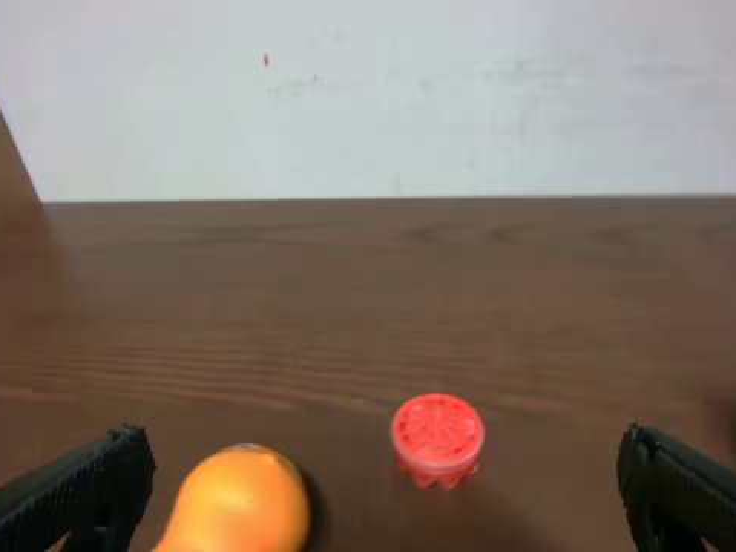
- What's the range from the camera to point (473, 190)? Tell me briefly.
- The distance from the camera to point (473, 190) is 0.587m.
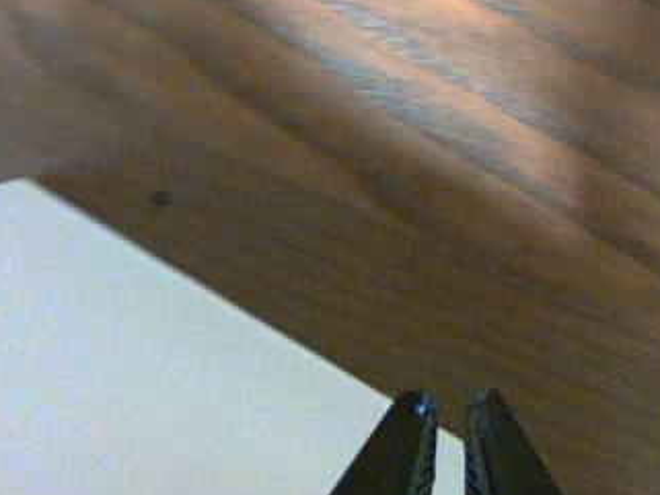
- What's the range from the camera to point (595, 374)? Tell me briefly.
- The distance from the camera to point (595, 374) is 0.157m.
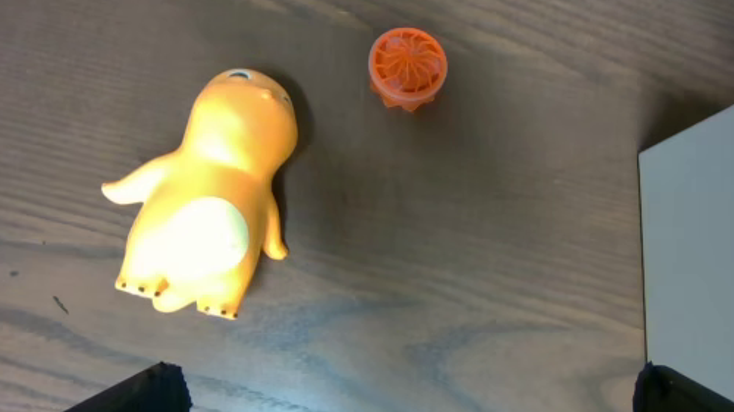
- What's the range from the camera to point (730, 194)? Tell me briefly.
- The distance from the camera to point (730, 194) is 0.241m.
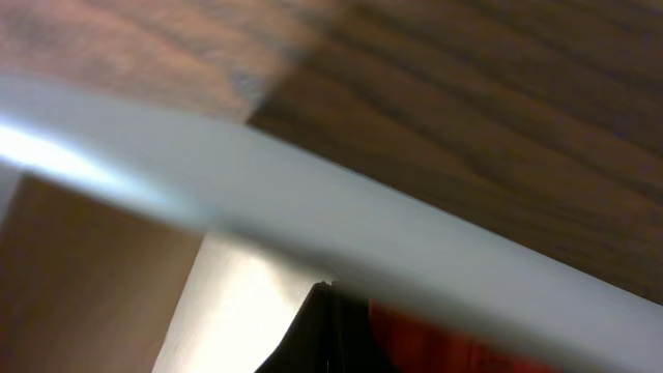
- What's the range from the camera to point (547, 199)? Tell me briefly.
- The distance from the camera to point (547, 199) is 0.128m.
